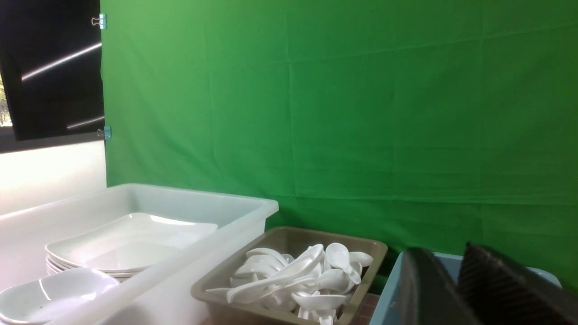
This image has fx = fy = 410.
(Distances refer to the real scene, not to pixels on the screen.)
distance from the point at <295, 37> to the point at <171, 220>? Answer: 0.448 m.
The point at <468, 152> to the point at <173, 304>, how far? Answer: 0.500 m.
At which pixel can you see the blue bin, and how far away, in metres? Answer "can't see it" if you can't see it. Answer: <388, 293>, 0.579 m
